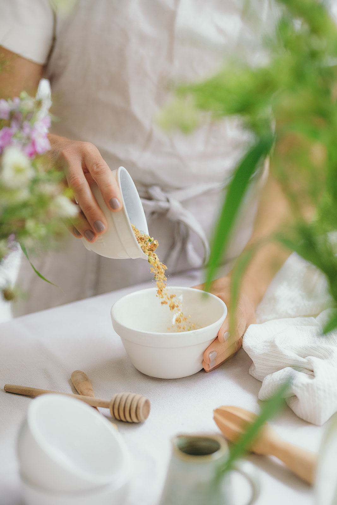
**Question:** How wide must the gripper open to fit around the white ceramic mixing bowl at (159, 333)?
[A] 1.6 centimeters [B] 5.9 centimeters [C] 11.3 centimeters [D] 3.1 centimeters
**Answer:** [C]

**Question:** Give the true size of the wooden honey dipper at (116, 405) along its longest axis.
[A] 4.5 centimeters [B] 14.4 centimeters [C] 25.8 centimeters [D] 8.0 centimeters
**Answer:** [B]

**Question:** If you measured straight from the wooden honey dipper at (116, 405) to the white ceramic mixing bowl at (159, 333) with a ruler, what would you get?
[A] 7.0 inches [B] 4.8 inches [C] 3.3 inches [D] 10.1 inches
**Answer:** [C]

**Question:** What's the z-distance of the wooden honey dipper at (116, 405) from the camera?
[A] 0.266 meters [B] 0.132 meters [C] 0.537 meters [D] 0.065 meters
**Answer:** [C]

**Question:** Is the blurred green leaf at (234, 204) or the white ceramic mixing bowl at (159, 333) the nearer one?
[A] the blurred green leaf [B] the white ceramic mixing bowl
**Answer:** [A]

